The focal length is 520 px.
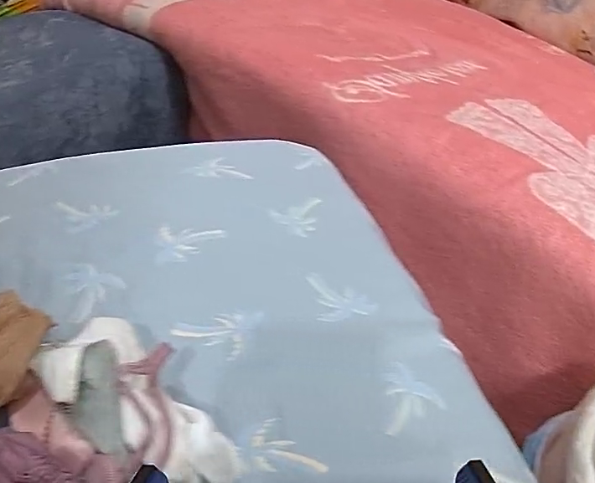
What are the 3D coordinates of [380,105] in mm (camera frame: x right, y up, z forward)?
(80, 136, 495)

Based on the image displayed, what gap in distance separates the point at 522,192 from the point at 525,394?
186 millimetres

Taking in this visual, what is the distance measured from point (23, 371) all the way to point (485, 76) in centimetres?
62.9

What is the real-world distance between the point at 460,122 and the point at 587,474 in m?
0.354

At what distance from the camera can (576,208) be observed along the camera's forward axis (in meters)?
0.417

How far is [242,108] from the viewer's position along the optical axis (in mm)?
602

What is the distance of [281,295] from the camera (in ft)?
1.128

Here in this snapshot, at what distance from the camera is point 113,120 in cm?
66.9

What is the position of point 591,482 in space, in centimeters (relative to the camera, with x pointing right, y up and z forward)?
(17.1, -13.2, 23.8)

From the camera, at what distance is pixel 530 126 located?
1.758 feet

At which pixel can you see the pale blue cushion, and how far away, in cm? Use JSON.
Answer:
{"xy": [219, 225], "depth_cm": 38.9}

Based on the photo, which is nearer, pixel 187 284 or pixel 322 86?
pixel 187 284

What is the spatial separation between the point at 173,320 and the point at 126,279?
49 millimetres

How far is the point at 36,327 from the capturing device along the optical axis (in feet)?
0.808

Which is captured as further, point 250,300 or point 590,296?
point 590,296

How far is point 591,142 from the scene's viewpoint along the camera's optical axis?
552 mm

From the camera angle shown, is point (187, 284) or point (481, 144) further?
point (481, 144)

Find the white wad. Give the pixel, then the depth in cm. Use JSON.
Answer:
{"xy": [194, 451], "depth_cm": 22.2}

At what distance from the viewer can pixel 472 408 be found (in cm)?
29.6
